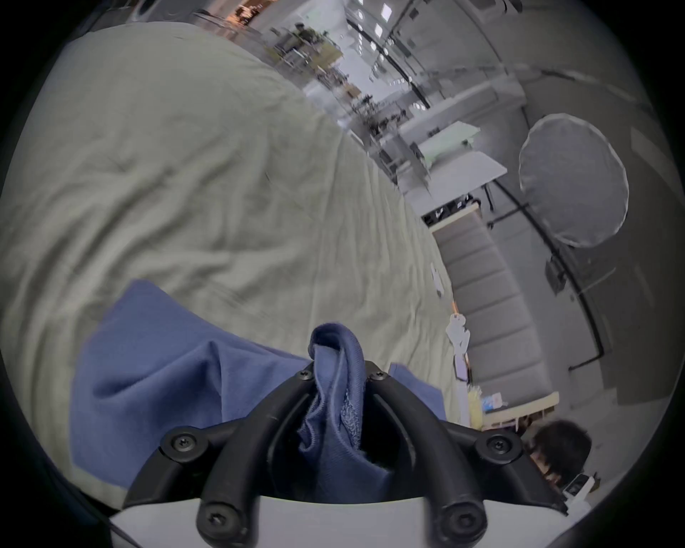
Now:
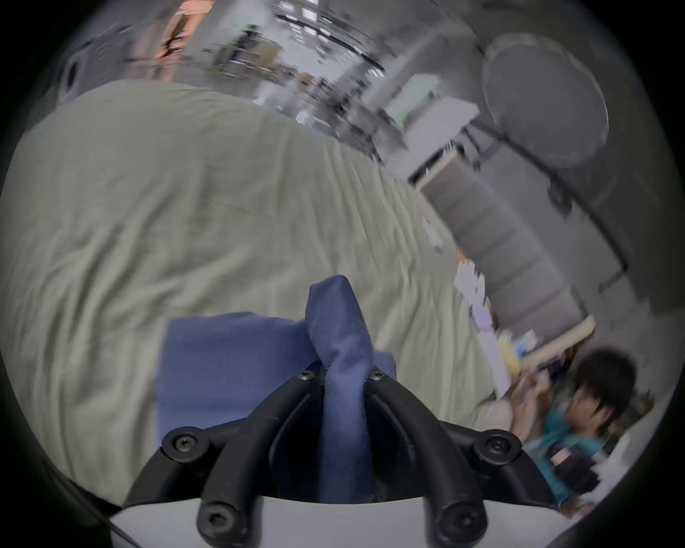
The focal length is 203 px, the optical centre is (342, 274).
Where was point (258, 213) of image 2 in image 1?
[310, 213]
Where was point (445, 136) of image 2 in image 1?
[466, 187]
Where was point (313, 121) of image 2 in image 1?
[350, 134]
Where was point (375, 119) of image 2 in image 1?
[406, 151]
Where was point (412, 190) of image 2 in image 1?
[427, 231]
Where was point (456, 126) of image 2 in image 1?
[479, 180]
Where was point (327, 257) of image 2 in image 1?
[360, 278]
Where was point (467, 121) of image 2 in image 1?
[491, 178]
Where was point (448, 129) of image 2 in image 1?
[471, 182]
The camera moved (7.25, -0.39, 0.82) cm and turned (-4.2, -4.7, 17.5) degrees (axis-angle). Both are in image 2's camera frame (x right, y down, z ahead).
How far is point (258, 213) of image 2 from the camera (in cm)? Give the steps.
Same point in image 1: (310, 213)
Lens distortion: too large to triangulate
Estimated depth ≈ 27.2 cm
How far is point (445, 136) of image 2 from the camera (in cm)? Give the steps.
Same point in image 1: (466, 187)
Lens distortion: too large to triangulate
Estimated depth ≈ 208.3 cm
